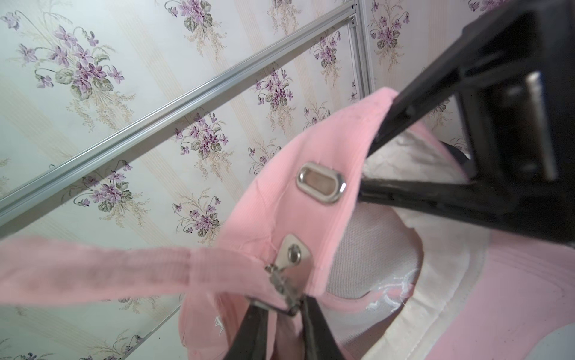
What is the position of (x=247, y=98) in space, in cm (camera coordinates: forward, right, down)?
(53.0, -9.5, -19.4)

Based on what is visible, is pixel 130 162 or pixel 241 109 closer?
pixel 130 162

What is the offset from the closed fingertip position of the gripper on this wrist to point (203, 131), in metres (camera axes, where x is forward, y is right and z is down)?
(0.397, -0.196, -0.156)

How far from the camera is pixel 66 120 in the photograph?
13.98 inches

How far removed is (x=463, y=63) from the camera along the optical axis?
0.176 feet

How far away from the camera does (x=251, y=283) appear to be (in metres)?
0.076

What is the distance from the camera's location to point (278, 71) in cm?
55.7

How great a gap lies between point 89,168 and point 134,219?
14.7 cm

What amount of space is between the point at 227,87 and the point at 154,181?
258 millimetres

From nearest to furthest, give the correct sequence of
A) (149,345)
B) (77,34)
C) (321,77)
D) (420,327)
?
(420,327)
(77,34)
(149,345)
(321,77)

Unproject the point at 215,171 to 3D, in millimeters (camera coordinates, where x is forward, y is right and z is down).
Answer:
(533, -181, -15)

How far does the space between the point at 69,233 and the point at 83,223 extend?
0.088 ft

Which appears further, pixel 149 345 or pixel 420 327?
pixel 149 345

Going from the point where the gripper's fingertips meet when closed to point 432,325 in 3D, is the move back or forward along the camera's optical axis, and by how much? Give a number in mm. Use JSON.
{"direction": "forward", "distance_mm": 33}

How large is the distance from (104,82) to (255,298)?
48.1 cm

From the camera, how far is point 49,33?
320 mm

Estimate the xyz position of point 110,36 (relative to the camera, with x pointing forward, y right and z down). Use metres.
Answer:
(0.359, -0.310, -0.235)

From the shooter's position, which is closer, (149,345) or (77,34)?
(77,34)

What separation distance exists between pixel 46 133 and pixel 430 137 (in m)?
0.538

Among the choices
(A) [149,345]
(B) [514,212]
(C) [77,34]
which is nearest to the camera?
(B) [514,212]

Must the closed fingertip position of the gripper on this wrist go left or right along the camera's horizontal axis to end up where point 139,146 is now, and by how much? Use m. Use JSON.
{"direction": "left", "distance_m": 0.305}

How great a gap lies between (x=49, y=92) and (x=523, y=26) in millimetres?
541

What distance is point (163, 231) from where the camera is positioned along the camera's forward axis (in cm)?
49.5

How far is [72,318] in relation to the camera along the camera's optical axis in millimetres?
429

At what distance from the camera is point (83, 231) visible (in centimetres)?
40.7

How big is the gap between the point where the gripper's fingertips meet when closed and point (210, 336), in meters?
0.391

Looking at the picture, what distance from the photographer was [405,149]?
8.1cm
